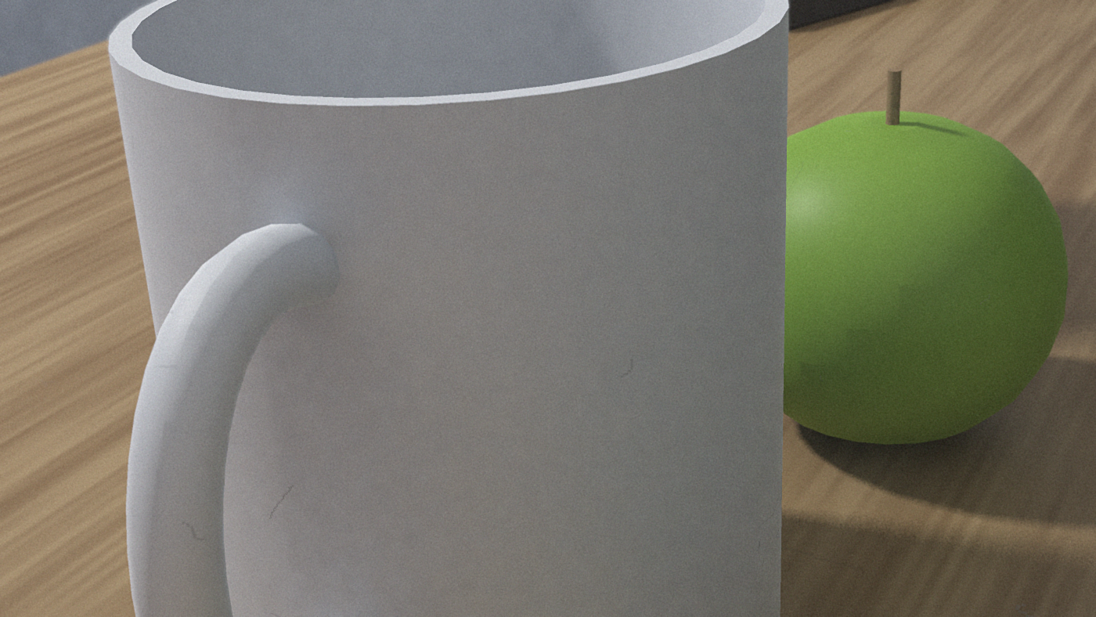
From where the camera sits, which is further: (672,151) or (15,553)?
(15,553)

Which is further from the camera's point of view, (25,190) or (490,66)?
(25,190)

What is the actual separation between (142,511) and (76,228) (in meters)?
0.294

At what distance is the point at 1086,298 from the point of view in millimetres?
362

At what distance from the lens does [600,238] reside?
0.603 feet

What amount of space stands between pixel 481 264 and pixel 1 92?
0.442 meters

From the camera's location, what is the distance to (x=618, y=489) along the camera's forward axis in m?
0.198

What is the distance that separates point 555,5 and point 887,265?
72mm

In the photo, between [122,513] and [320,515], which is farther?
[122,513]

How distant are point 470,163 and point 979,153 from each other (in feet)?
0.450

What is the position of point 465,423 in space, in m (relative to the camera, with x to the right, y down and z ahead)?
(-0.010, 0.014, 0.189)

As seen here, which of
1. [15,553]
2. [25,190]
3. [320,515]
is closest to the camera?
[320,515]

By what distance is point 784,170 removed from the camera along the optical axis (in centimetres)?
21.3

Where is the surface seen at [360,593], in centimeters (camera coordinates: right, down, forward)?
(-2.4, 3.7, 20.2)

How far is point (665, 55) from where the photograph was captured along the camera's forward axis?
0.247 m

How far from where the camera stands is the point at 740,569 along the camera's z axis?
22.0 cm

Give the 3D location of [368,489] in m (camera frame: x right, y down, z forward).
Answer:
(-0.022, 0.023, 0.195)

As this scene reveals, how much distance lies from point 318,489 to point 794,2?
0.436 meters

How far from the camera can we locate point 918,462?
0.297m

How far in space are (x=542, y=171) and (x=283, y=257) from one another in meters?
0.031

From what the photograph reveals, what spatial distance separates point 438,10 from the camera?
258 millimetres

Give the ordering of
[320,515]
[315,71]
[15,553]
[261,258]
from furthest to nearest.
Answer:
[15,553]
[315,71]
[320,515]
[261,258]

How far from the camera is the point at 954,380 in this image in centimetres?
27.5
